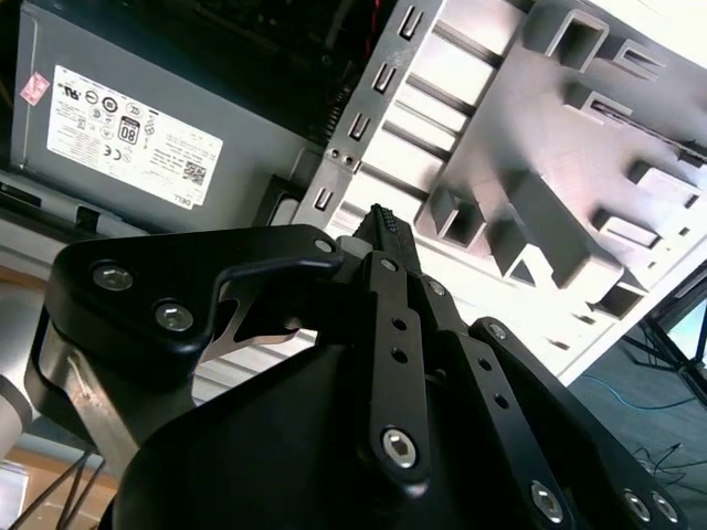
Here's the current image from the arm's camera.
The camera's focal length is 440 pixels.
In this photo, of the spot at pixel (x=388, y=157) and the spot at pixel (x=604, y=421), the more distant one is the spot at pixel (x=604, y=421).
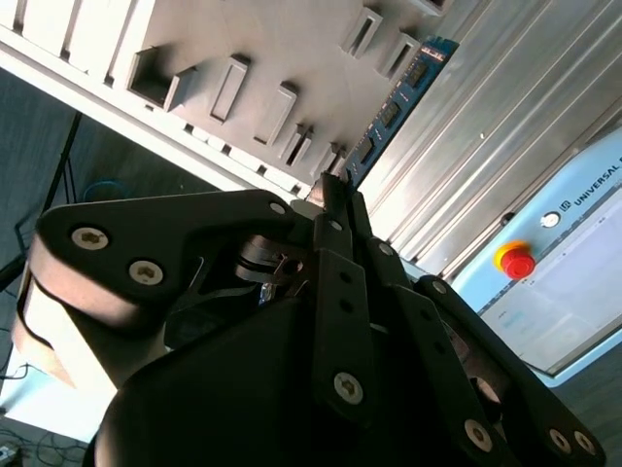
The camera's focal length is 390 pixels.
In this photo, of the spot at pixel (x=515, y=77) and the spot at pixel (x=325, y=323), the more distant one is the spot at pixel (x=515, y=77).
